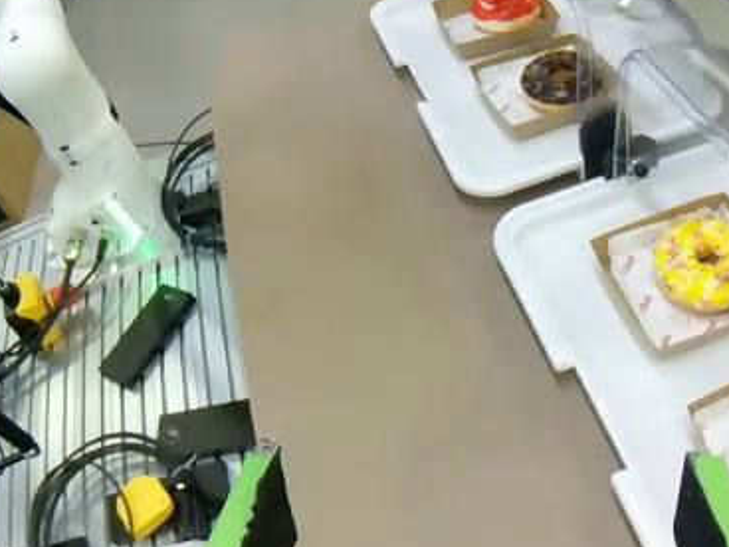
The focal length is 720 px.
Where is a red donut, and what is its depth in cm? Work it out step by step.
Position in the image: (510, 6)
Edge pixels: (474, 14), (542, 0)
Apparent span = √((542 - 474)² + (14 - 0)²) = 69 px
Actual span ≈ 9.2 cm
Depth = focal length · actual span / apparent span = 720 · 9.2 / 69 = 96.0 cm
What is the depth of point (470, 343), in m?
0.62
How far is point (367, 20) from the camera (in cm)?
100.2
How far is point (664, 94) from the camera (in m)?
0.52
